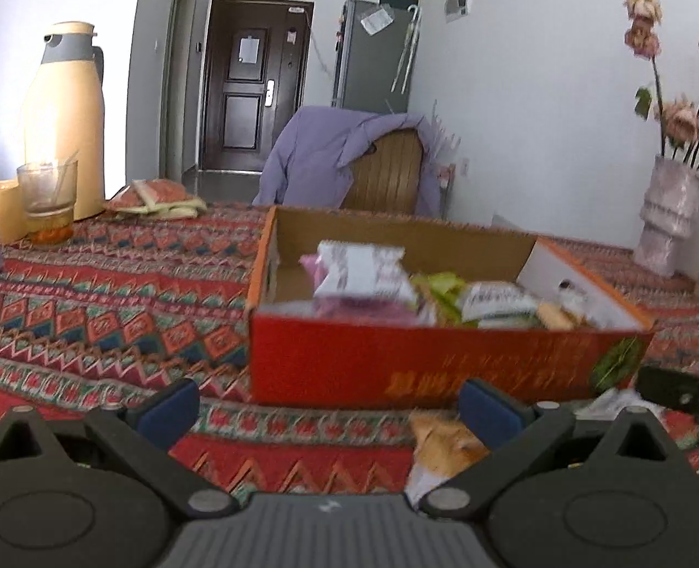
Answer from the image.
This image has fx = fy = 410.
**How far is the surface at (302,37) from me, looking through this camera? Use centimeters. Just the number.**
403

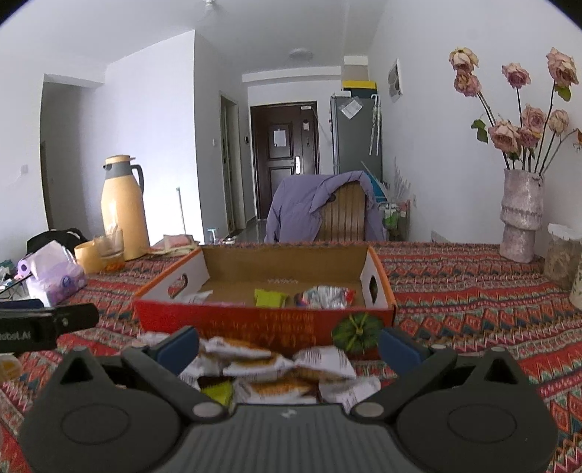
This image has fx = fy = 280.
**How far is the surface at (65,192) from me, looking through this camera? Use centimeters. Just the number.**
298

